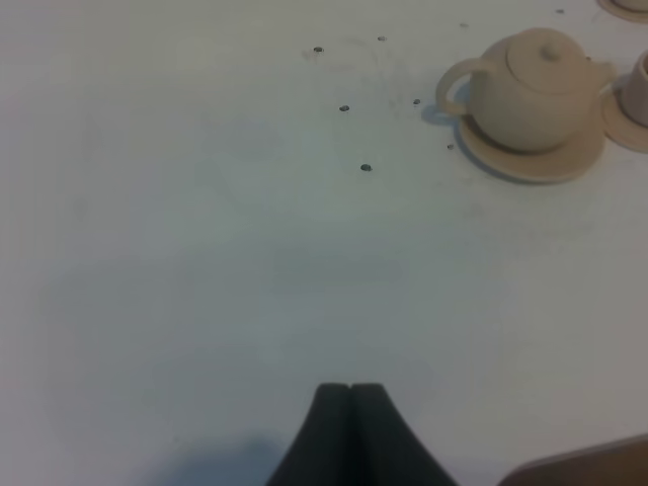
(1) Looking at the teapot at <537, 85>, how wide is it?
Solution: 82 millimetres
